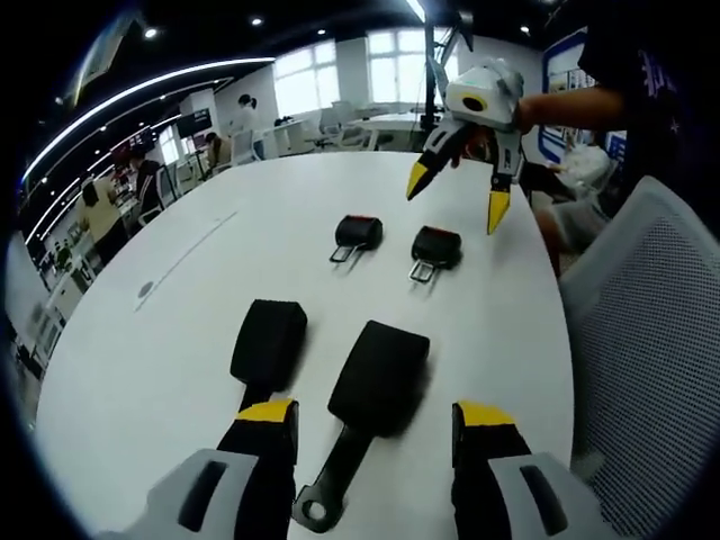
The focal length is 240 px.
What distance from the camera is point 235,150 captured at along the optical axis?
1.74m

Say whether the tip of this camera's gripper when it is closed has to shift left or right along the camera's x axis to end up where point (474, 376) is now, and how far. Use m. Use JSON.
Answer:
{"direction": "right", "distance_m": 0.080}

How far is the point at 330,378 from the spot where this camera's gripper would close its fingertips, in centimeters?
7.4

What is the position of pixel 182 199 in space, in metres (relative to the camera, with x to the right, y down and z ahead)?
(-0.690, -0.322, 0.631)

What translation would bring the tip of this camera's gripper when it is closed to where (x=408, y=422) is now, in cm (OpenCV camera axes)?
(2.4, 3.9, 3.4)

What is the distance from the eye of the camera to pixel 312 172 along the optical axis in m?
0.54

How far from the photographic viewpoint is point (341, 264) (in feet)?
0.90

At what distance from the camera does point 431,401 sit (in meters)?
0.16

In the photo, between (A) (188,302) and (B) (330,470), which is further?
(A) (188,302)

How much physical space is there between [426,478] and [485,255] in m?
0.25

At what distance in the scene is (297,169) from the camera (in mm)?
590

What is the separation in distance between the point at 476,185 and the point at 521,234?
190 mm

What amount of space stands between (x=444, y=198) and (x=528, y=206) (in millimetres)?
174

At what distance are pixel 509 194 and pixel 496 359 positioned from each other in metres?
0.18

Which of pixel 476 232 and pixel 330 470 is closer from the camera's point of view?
pixel 330 470

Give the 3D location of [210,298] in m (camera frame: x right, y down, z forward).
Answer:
(-0.202, 0.015, 0.253)

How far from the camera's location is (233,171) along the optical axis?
739mm

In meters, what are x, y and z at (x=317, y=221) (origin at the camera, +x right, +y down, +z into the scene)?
(-0.081, -0.102, 0.353)

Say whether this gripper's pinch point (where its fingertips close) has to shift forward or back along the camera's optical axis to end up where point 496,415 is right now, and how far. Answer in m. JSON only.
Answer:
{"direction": "back", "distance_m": 0.035}

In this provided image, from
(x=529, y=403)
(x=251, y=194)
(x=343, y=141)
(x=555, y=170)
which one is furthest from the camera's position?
(x=343, y=141)

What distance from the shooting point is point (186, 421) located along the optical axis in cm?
14.5

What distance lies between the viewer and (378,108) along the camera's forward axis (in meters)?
3.18

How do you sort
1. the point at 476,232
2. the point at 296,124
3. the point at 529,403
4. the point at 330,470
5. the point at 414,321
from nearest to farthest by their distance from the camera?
the point at 330,470
the point at 529,403
the point at 414,321
the point at 476,232
the point at 296,124

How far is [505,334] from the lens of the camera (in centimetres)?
19.1

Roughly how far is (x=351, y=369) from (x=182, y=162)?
11.563 ft

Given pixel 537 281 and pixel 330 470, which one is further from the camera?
pixel 537 281

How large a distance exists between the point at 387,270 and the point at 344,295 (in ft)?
0.18
